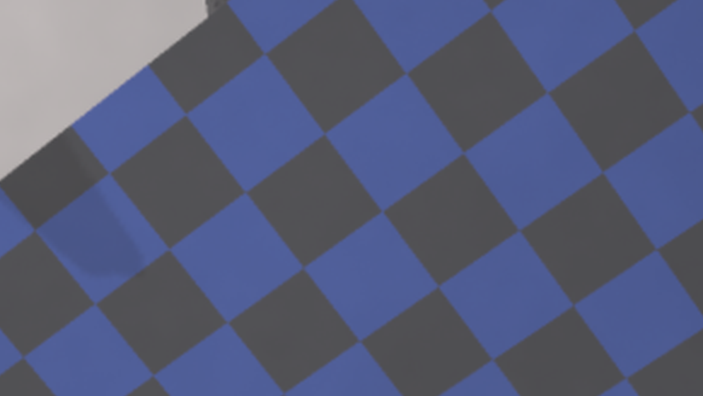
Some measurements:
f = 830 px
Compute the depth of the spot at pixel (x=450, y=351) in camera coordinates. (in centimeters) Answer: 18.1
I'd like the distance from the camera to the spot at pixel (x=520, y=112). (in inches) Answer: 6.8
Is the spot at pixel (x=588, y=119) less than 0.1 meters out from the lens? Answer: no
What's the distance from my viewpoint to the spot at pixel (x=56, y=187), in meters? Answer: 0.166
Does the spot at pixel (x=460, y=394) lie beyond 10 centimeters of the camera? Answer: yes
